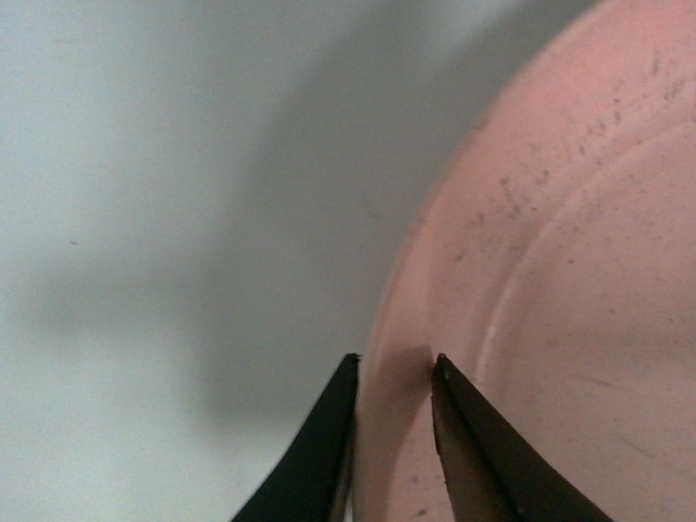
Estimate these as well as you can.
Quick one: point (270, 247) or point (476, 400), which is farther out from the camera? point (270, 247)
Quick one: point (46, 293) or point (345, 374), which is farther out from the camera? point (46, 293)
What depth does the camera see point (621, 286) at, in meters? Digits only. 0.105
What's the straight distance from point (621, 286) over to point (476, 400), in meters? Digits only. 0.052
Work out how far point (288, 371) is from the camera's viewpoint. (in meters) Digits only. 0.118
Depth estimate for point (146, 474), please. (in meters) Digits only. 0.121
